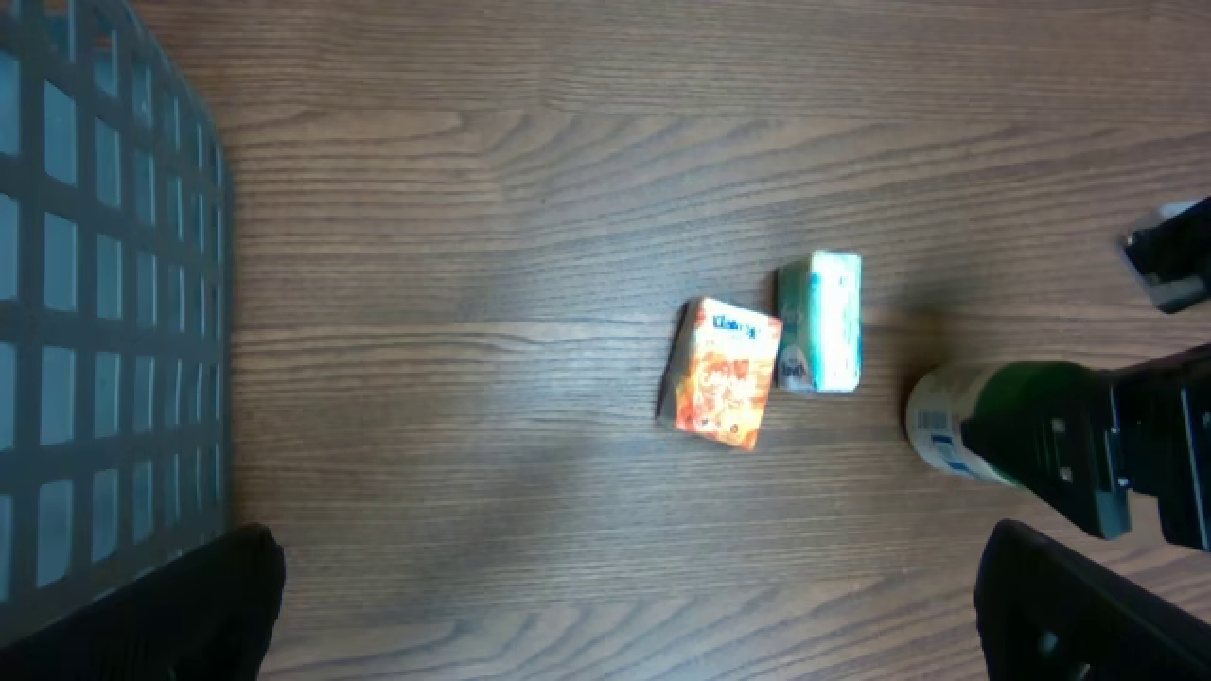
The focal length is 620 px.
**Question:** I'd like to know the width of the orange box at <721, 367>.
A) 39 mm B) 79 mm C) 55 mm D) 27 mm
**Answer:** C

**Question:** Grasp planning: width of the teal packet at <818, 280>?
A) 94 mm B) 39 mm C) 61 mm
**Answer:** B

**Question:** What's the distance to the teal packet at <818, 280> from the camera position?
A) 323 mm B) 608 mm
**Answer:** A

**Question:** what's the real distance the teal packet at <818, 280> to the orange box at <721, 367>
A) 68 mm B) 111 mm C) 42 mm
**Answer:** A

